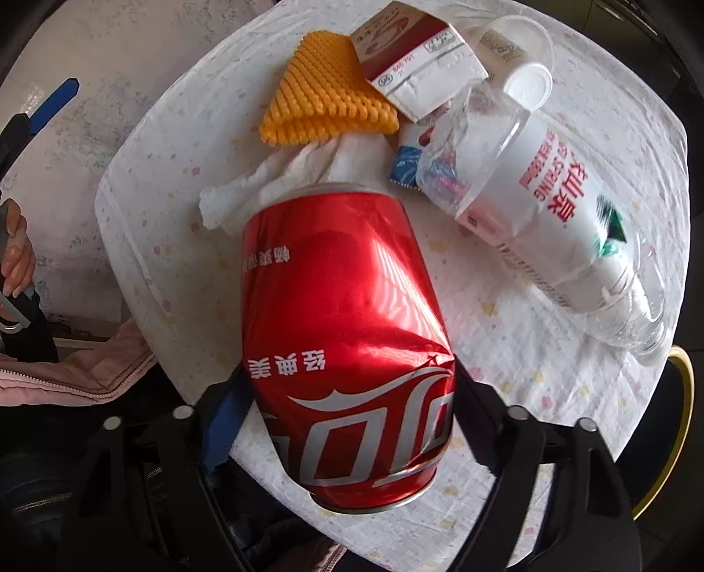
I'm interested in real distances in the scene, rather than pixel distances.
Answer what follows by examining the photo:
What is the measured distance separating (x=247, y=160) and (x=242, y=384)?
0.148 meters

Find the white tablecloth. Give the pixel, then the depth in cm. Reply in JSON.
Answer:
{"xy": [505, 334], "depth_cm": 11.7}

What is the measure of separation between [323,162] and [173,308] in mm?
134

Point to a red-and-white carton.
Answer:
(408,57)

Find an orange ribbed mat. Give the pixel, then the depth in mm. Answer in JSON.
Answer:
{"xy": [323, 94], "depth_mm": 104}

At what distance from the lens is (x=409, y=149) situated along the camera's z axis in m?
0.116

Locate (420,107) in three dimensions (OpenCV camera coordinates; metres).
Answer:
(0.035, -0.088, 0.107)

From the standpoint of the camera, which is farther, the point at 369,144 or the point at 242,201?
the point at 242,201

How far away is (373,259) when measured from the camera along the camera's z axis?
0.076m

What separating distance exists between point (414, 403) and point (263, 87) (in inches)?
9.96

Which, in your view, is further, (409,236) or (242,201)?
(242,201)

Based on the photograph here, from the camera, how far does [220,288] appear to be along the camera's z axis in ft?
0.491

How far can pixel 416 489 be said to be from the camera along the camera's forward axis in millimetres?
67

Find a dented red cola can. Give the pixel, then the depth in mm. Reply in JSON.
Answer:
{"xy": [347, 334], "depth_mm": 72}

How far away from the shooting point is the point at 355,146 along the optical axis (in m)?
0.120

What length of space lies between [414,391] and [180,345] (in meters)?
0.150

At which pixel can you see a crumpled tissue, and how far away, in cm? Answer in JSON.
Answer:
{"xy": [286, 172], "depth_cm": 12.6}

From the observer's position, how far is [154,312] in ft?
0.519

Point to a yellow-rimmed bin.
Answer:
[678,440]

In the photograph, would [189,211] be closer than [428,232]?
No

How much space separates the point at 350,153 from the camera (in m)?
0.120

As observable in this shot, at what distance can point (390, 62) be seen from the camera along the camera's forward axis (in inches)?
3.57

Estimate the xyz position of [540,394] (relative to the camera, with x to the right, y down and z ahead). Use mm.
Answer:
(99, 55, 107)
